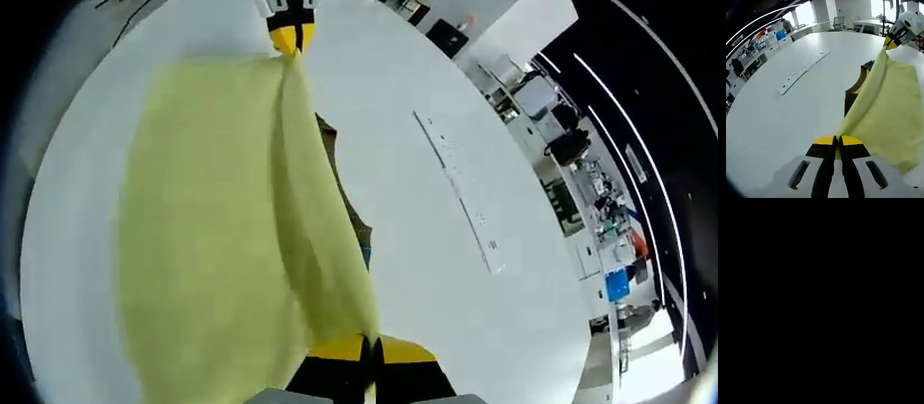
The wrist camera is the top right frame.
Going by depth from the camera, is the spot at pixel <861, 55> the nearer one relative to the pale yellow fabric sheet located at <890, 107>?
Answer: no
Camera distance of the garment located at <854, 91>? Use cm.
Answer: ~20.0 centimetres
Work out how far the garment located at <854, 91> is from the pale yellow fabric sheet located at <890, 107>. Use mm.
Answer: ~94 millimetres
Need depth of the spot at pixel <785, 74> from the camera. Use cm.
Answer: ~34.2 centimetres
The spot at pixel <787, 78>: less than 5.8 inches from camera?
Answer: no
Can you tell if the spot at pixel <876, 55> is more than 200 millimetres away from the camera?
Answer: yes
